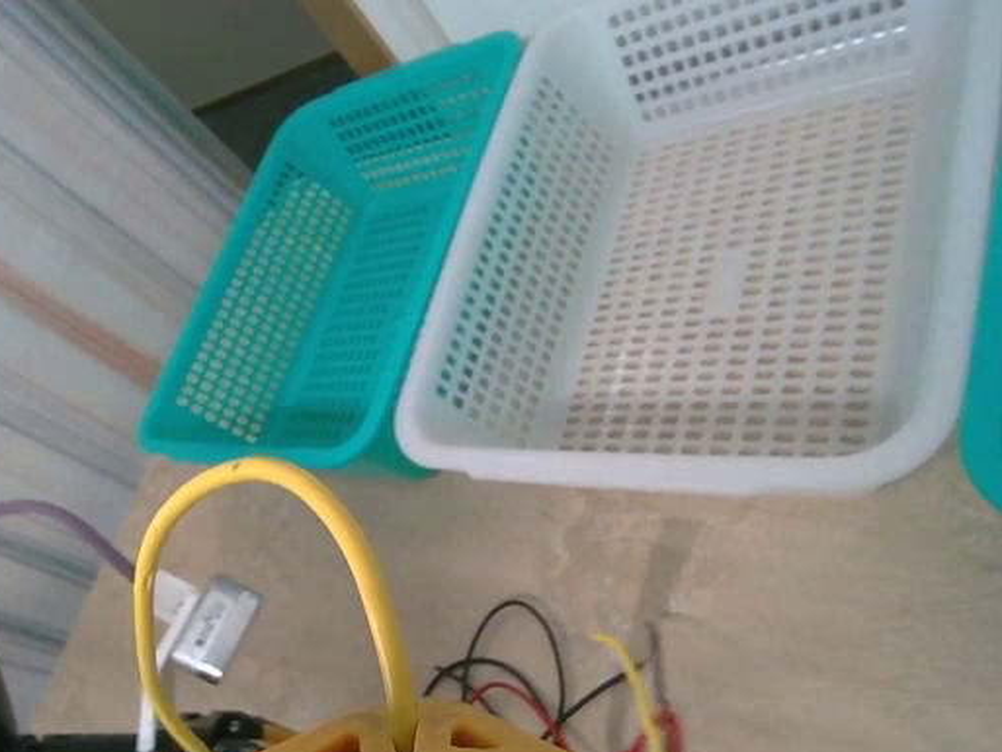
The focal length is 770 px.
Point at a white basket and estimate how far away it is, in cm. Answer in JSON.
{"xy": [708, 288], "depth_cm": 47.0}
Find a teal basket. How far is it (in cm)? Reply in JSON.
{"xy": [286, 366], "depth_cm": 69.1}
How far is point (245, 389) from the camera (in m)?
0.665
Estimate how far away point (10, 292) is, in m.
0.743
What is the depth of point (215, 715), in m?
0.353
